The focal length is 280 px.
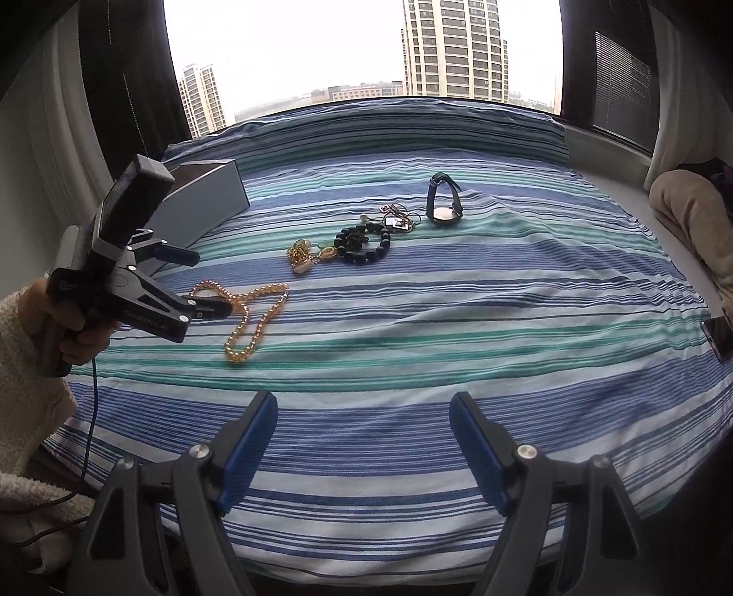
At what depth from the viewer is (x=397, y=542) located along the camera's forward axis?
0.437 ft

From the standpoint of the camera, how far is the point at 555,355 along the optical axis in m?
0.206

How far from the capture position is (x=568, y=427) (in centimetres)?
16.2

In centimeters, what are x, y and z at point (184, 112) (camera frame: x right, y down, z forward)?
(-60.4, -69.5, 62.0)

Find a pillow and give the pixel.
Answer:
[691,215]

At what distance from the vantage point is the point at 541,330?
227 mm

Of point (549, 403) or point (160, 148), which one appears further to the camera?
point (160, 148)

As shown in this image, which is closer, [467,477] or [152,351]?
[467,477]

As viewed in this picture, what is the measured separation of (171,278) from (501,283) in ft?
1.460

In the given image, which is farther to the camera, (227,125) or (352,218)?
(227,125)

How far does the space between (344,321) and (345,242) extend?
0.116 m

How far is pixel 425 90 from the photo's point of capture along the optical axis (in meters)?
0.627

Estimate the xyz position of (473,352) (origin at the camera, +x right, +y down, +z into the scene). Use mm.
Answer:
(93, 30, 224)

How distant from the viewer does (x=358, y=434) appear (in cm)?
18.8

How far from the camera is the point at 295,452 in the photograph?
18.2 centimetres

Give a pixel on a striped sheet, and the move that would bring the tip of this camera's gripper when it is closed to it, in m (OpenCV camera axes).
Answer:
(412, 321), offset (0.043, -0.033, 0.119)

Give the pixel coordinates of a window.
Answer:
(357, 51)

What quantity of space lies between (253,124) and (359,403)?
0.752m

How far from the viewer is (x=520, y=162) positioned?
540 mm

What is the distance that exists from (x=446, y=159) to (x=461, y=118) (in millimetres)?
148
